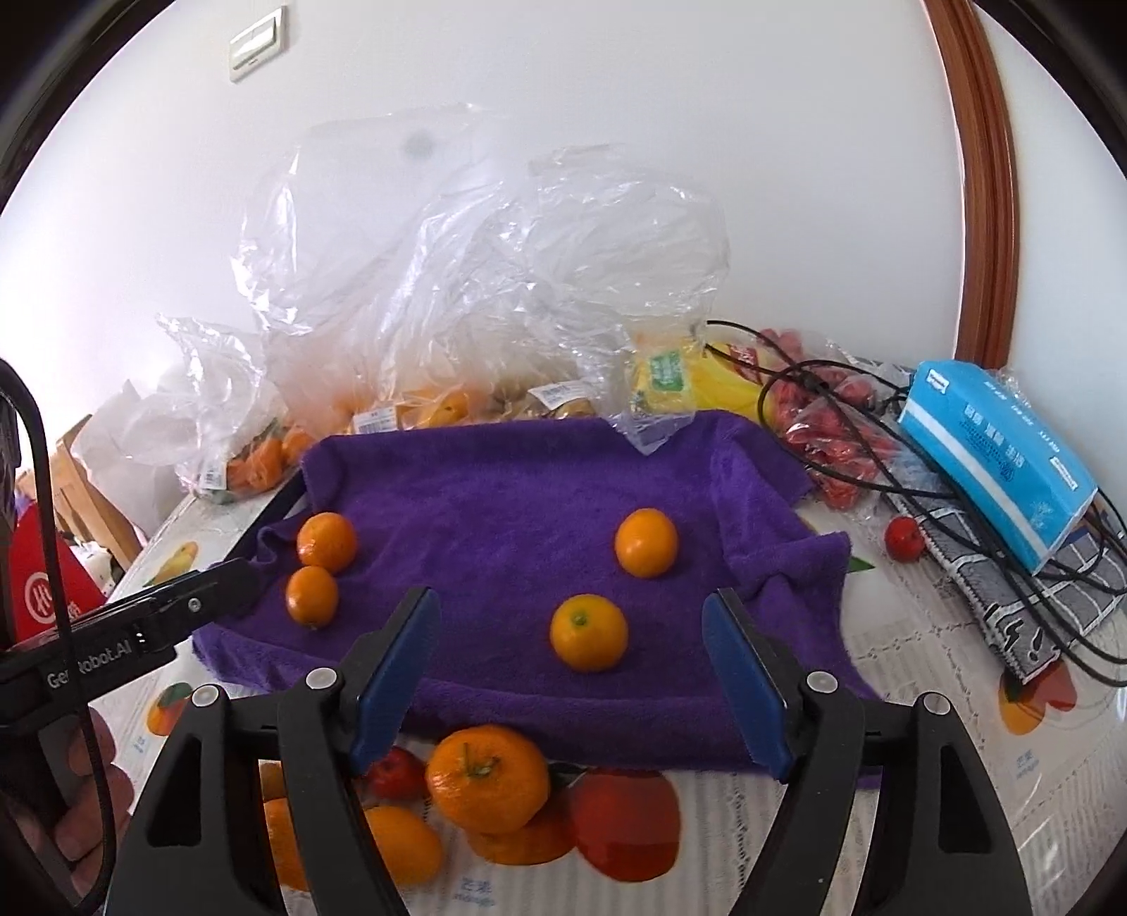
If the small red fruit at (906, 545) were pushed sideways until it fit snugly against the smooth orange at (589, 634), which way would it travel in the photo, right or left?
left
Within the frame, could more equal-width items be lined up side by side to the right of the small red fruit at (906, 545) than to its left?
no
